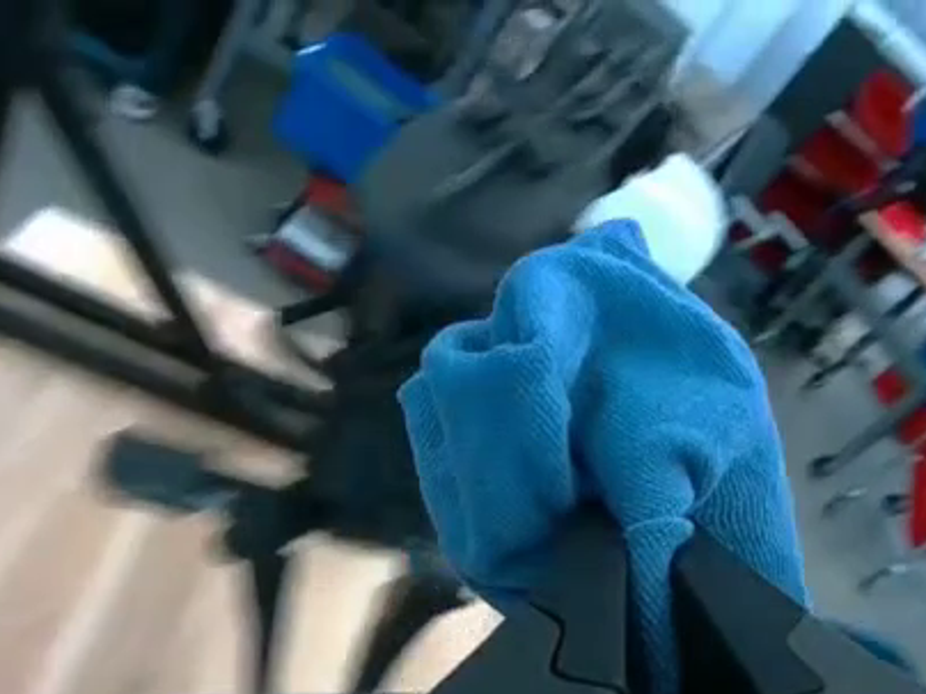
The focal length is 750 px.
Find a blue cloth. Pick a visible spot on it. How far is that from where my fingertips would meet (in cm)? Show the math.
Where the fingertips would meet: at (642, 542), depth ≈ 10.9 cm
Blue cloth: at (601, 436), depth ≈ 10.6 cm
Ahead = object depth − fingertip depth = 10.6 − 10.9 = -0.3 cm
Right of the fingertips ≈ -0.6 cm
Down from the fingertips ≈ -1.6 cm
Straight-line distance = √(ahead² + right² + down²) = √((-0.3)² + (-0.6)² + (-1.6)²) = 1.7 cm
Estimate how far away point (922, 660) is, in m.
2.81
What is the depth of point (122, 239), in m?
0.53
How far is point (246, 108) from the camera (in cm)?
253.0
